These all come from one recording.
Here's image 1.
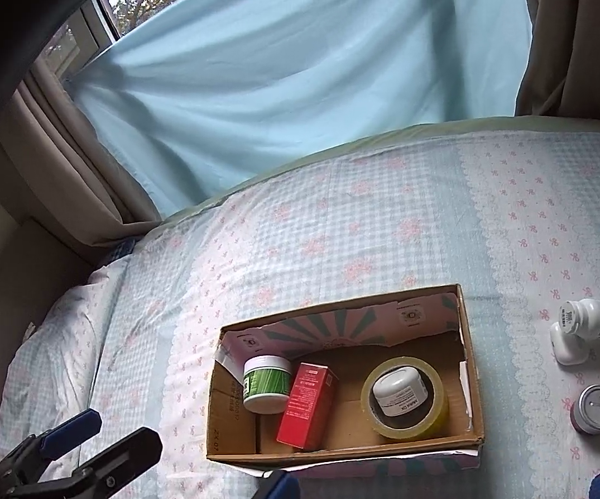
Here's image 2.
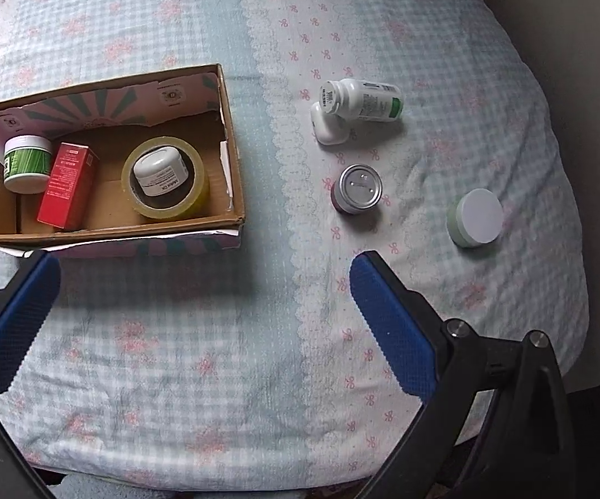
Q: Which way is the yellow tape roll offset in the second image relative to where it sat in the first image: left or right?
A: left
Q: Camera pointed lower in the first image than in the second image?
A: no
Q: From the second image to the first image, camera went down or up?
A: up
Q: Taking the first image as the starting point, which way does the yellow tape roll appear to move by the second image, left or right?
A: left
